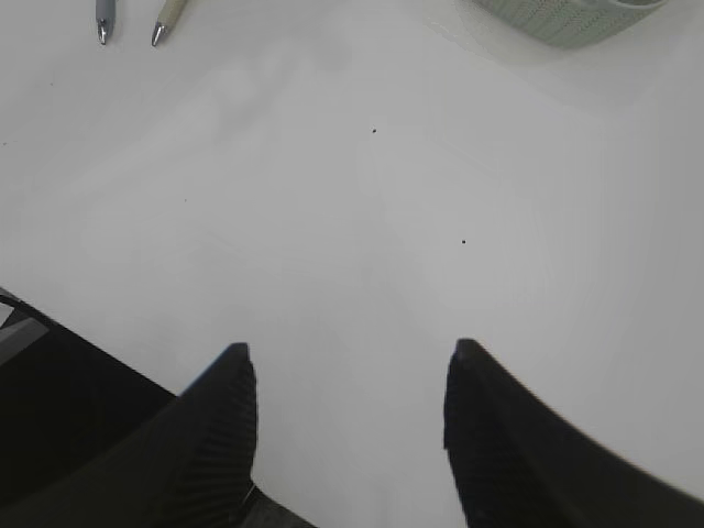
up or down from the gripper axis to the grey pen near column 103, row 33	up
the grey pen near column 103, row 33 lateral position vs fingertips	left: 17 centimetres
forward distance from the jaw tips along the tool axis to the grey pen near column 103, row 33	32 centimetres
